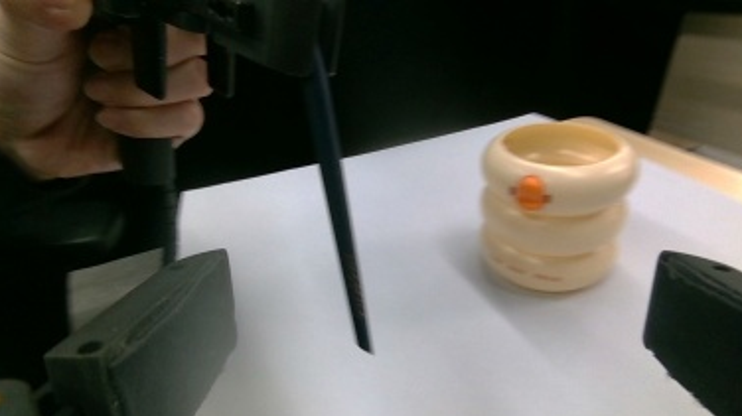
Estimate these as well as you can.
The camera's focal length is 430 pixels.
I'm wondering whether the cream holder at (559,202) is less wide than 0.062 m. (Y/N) N
